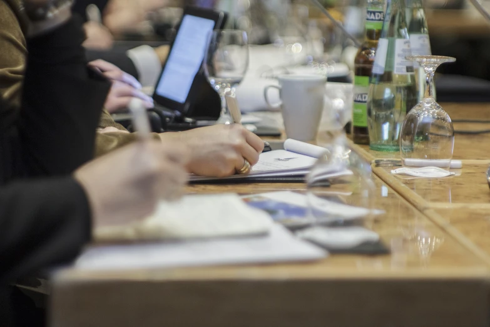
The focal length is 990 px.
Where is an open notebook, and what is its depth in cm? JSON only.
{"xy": [283, 162], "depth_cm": 125.7}
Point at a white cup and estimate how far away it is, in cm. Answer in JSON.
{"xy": [300, 104], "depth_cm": 147.8}
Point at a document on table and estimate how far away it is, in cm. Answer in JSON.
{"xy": [203, 252], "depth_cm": 89.1}
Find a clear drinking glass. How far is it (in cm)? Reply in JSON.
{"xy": [427, 123], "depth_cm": 121.9}
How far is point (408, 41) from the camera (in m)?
1.383
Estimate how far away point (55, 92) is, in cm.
110.8
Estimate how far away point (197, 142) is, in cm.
119.5
